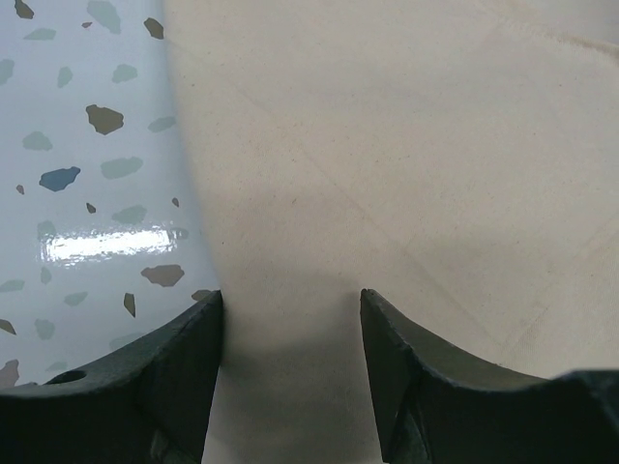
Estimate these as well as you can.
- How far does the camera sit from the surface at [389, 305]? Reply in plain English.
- 12.3 centimetres from the camera.
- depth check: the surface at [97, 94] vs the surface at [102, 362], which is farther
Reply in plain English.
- The surface at [97, 94] is further.
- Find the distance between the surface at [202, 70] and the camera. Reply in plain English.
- 16.4 centimetres.
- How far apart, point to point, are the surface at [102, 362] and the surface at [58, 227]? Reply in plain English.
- 13.9 centimetres or so.
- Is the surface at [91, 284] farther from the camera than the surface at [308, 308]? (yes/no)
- Yes.
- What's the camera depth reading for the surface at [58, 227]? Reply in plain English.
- Somewhere near 19.0 centimetres.
